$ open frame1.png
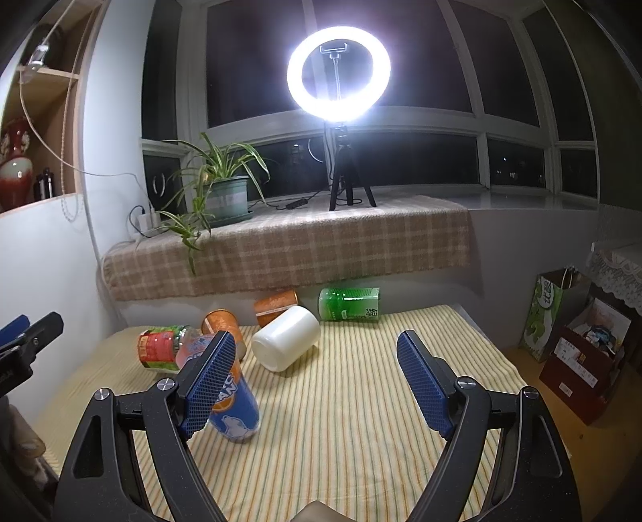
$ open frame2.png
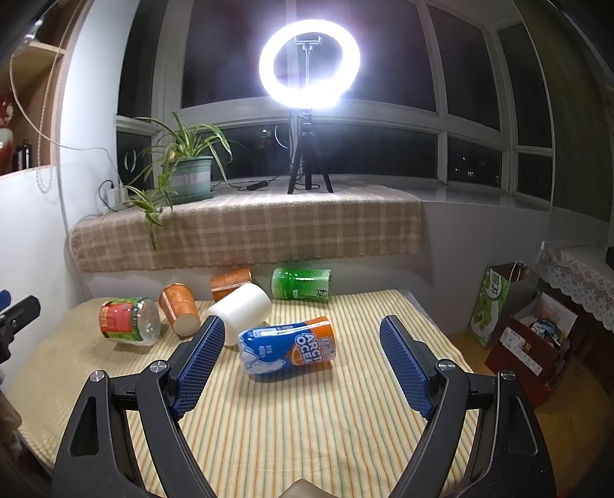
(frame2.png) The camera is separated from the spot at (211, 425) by 20.2 cm.
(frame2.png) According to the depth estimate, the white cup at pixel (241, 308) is 33.5 cm from the camera.
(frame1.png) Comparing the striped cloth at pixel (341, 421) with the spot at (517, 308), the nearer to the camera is the striped cloth at pixel (341, 421).
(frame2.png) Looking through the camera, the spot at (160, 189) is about 38.3 cm away.
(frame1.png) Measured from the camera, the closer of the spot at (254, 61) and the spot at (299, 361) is the spot at (299, 361).
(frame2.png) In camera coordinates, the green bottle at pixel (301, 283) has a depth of 44.0 cm.
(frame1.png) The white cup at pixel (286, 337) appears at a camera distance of 33.6 cm.
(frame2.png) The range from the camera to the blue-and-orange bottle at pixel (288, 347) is 27.1 cm.
